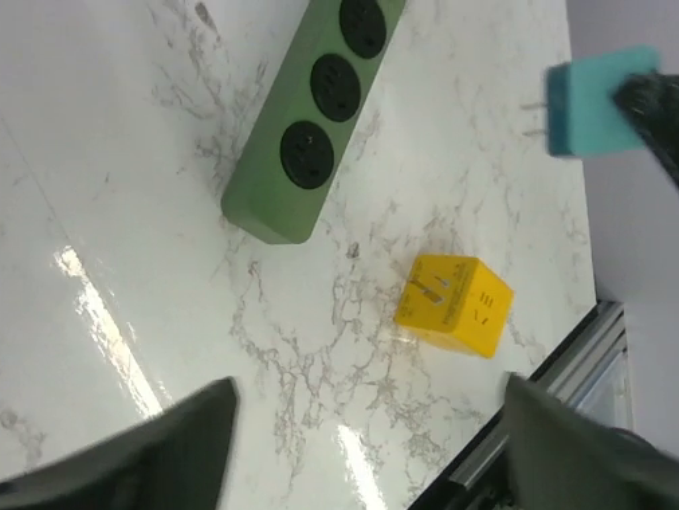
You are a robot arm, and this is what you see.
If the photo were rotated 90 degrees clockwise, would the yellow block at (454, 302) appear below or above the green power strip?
below

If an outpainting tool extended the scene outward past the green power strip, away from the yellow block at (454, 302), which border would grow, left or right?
left

